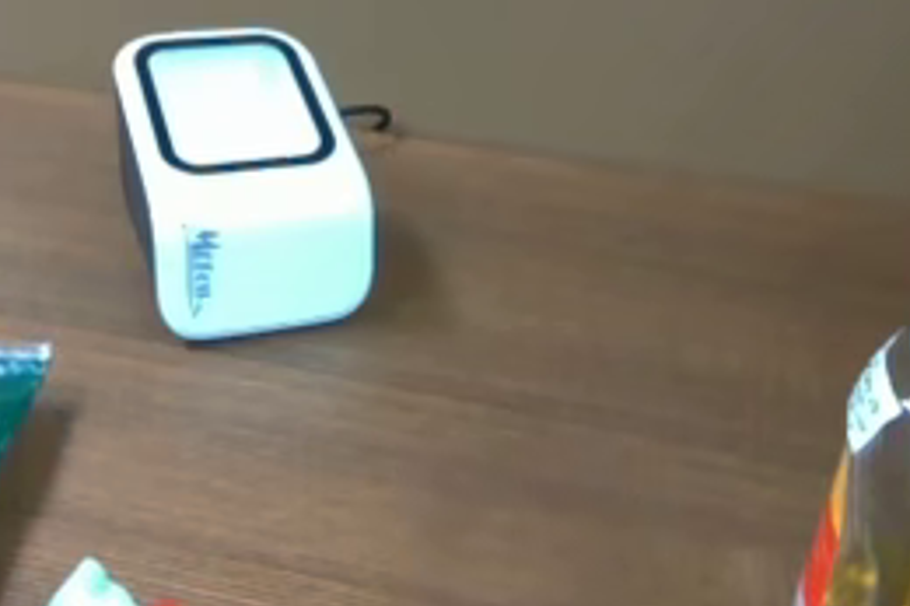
A grasp on the white barcode scanner at (239, 159) requires a jaw opening of about 9.1 cm.
Looking through the camera, the white barcode scanner at (239, 159) is about 44.8 cm away.
